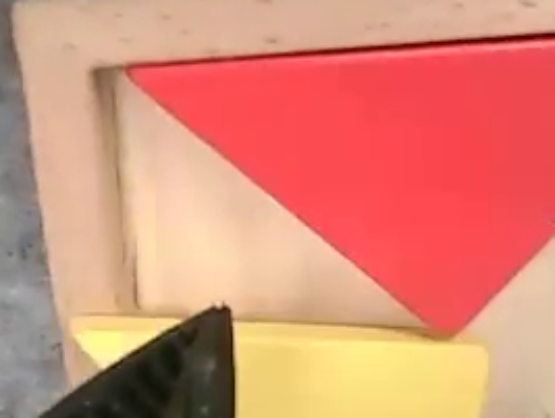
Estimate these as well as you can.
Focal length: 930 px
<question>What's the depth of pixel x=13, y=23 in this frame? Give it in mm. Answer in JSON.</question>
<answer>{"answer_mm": 135}</answer>
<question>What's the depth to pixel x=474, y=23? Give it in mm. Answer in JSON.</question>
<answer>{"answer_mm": 141}</answer>
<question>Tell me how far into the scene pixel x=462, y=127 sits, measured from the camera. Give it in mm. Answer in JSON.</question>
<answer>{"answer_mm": 147}</answer>
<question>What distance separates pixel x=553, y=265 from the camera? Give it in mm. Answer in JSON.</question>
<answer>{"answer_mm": 164}</answer>
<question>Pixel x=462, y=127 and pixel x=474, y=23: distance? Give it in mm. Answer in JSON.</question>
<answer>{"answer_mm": 16}</answer>
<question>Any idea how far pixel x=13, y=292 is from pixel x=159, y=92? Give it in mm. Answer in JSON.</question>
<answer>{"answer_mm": 42}</answer>
